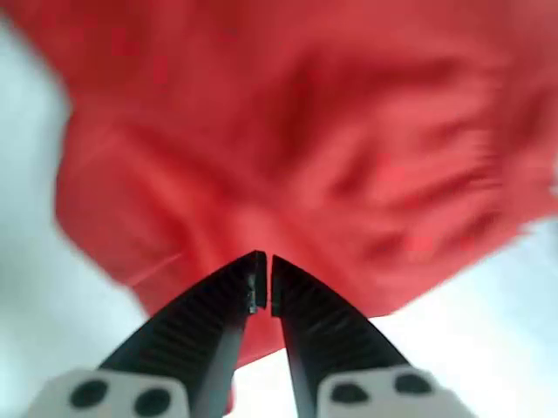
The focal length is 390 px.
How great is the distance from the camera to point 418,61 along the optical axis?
14.6 cm

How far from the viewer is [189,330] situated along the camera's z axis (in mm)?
94

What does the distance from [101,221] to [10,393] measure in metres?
0.096

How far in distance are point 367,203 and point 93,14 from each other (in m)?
0.119

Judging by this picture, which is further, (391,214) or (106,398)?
(391,214)

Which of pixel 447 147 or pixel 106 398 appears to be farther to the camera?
pixel 447 147

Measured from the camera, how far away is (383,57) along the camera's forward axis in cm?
14.5

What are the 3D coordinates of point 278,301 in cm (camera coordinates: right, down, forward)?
(-0.3, 2.8, 11.7)

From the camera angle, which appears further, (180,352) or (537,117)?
(537,117)

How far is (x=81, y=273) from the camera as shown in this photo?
0.523 feet

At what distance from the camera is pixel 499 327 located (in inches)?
7.04

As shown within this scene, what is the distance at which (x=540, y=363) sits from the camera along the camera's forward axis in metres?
0.186

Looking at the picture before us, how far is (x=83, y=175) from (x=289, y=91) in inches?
3.30

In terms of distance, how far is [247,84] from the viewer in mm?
147

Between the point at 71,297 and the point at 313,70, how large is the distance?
0.133 metres

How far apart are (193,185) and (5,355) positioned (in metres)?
0.113

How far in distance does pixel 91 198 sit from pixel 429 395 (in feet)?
0.435

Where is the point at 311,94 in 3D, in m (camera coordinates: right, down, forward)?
(0.009, -0.043, 0.148)

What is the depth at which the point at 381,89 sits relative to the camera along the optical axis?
14.8cm

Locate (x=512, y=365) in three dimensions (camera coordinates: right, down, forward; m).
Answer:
(0.106, 0.074, 0.185)

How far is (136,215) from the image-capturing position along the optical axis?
151mm
